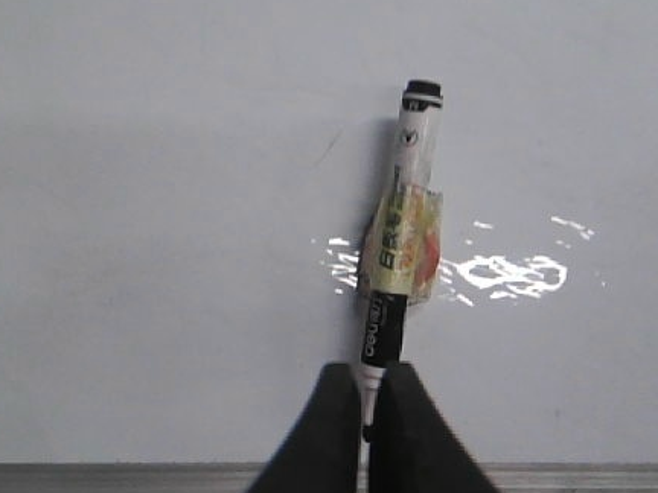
The distance between the camera and pixel column 72, row 358 comes out to 29.2 centimeters.
The distance between the camera and pixel column 105, row 416 comes out to 29.4 centimeters.
The distance between the camera and pixel column 119, row 152 comes out to 29.1 centimeters.
The distance between the camera and pixel column 285, row 464 comes out to 8.5 centimeters.
